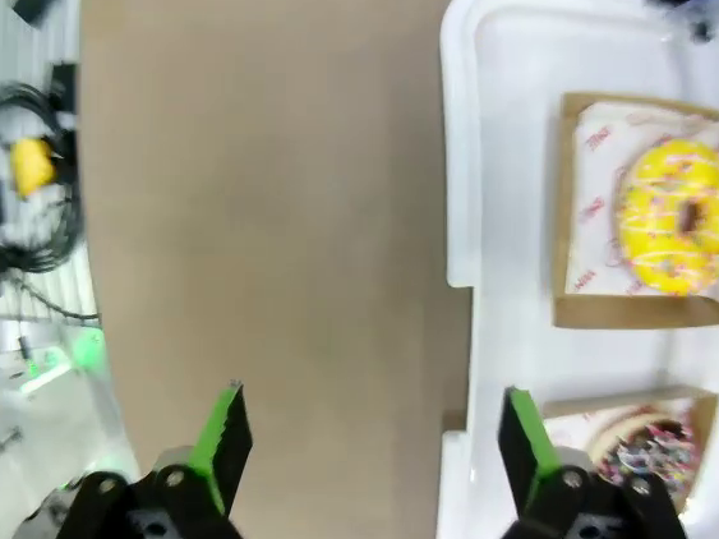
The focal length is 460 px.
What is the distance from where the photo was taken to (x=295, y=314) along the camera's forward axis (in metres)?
0.302

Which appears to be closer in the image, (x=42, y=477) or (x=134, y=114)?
(x=134, y=114)

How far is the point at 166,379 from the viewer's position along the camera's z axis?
12.88 inches

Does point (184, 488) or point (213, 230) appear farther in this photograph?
point (213, 230)

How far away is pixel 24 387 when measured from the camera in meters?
0.422

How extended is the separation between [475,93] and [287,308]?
0.176 metres

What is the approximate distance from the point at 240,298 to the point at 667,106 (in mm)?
294

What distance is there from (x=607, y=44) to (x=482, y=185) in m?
0.119

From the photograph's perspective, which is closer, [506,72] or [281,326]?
[506,72]

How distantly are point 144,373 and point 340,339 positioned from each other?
6.28 inches

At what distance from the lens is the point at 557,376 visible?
0.935ft

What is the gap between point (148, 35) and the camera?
0.267 metres

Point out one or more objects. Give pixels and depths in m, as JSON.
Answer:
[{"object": "yellow donut", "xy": [680, 219], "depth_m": 0.224}]

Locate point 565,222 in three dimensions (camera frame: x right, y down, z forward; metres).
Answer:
(0.121, -0.027, 0.255)

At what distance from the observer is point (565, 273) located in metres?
0.266

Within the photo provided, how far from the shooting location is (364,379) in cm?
30.8

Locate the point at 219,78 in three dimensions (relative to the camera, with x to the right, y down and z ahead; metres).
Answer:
(-0.089, -0.122, 0.270)

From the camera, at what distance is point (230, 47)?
0.264 meters
